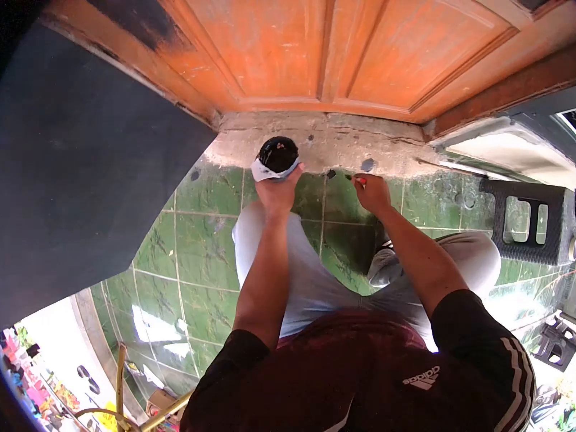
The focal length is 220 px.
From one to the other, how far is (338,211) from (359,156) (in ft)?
0.71

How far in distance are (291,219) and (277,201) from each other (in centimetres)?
11.6

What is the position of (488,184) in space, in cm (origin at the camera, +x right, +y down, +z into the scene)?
(87.5, -14.6, 67.0)

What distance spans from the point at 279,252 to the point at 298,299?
0.383 ft

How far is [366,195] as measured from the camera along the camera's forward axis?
21.40 inches

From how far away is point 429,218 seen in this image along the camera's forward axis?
76.3 centimetres

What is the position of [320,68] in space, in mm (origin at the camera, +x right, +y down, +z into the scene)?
(70, -368, 459)

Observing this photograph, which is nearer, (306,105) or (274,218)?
(274,218)

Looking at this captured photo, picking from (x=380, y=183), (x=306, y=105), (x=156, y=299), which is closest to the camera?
(x=380, y=183)

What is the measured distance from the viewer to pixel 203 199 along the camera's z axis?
32.90 inches

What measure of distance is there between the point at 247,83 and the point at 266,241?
17.82 inches

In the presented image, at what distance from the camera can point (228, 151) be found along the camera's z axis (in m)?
0.79

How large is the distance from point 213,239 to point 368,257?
60.4cm

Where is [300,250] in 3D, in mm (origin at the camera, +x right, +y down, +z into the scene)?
(29, 83, 525)

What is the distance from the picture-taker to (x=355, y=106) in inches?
27.06

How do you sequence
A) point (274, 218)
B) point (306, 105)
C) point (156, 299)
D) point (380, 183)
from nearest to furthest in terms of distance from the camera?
point (274, 218) → point (380, 183) → point (306, 105) → point (156, 299)

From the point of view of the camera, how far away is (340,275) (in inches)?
31.92

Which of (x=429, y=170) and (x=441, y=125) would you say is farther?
(x=429, y=170)

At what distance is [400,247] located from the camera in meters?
0.44

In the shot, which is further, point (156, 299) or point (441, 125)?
point (156, 299)

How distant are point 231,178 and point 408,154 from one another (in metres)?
0.68

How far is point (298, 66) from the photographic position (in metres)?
0.46

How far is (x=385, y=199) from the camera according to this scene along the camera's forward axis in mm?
515
